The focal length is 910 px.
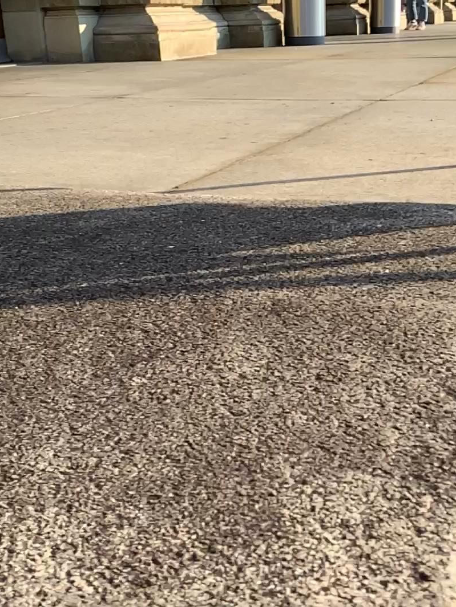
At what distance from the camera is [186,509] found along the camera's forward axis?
28.7 inches

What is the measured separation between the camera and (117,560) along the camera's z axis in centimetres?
67

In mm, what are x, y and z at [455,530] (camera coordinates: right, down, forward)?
(172, 171, 677)

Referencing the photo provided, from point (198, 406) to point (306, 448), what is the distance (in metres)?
0.14

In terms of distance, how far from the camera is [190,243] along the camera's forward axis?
4.94 feet

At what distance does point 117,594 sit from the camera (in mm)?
639

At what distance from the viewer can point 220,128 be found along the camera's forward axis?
342cm

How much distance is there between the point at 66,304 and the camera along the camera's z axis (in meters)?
1.22

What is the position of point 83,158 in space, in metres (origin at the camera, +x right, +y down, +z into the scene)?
(-0.42, -0.42, 2.67)

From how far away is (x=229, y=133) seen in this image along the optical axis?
327 centimetres

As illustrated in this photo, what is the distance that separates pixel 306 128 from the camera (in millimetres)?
3336

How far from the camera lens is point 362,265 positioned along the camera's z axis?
133cm

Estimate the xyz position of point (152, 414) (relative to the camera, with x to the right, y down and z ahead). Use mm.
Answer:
(-73, 108, 886)

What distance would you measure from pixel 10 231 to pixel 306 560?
1127mm
